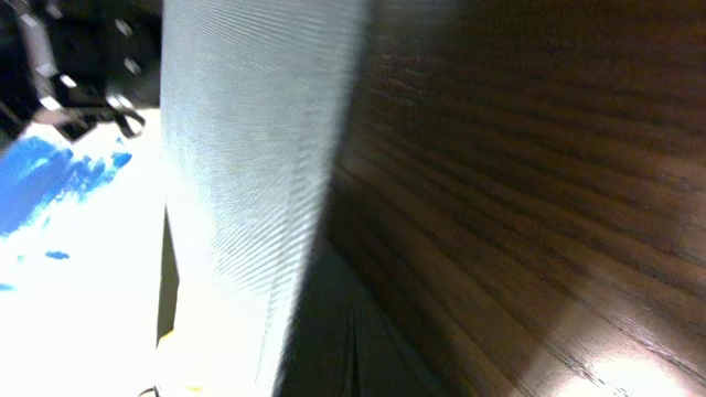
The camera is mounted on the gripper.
The spot at pixel <24, 325> and the spot at pixel <415, 290>: which of them is farther from the lens? Answer in JSON. Answer: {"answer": "spot at pixel <24, 325>"}
From where this photo was taken, how far away is the spot at pixel <91, 362> in inches? Answer in JSON. Answer: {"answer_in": 44.3}
In the actual world, the spot at pixel <573, 259> is how far from the spot at pixel <24, 325> in inches? Answer in JSON. Answer: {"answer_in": 56.8}
